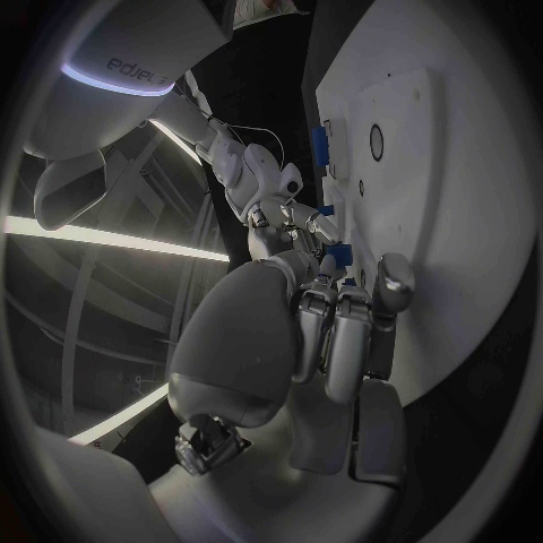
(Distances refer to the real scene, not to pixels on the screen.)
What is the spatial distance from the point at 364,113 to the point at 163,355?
9.698 ft

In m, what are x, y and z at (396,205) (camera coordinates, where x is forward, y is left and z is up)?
(0.070, -0.072, 0.031)

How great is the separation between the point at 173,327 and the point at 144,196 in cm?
186.9

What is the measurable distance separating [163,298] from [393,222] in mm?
2964

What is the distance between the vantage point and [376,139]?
0.08 m

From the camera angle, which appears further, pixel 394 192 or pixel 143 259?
pixel 143 259

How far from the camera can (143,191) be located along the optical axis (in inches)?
75.93

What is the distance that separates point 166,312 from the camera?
2262 millimetres

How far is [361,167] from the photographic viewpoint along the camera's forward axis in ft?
0.39

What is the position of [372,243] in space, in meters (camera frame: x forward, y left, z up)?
(0.120, -0.088, 0.020)

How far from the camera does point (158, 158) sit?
2.12 m

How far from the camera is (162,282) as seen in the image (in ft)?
7.44

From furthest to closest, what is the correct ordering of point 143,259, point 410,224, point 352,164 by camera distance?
1. point 143,259
2. point 352,164
3. point 410,224

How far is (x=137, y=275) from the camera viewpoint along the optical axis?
184.1cm

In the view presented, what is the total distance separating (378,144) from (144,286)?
2.83 metres

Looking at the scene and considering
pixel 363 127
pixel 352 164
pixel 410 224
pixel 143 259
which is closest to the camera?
pixel 410 224

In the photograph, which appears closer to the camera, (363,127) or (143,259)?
(363,127)

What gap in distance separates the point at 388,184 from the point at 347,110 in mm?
94

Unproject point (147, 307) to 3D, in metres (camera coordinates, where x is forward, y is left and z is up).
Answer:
(1.944, 1.998, -0.450)

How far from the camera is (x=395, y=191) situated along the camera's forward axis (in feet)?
0.23

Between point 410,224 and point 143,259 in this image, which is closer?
point 410,224

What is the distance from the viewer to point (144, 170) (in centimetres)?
185.3

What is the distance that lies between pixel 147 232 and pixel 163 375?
1913mm
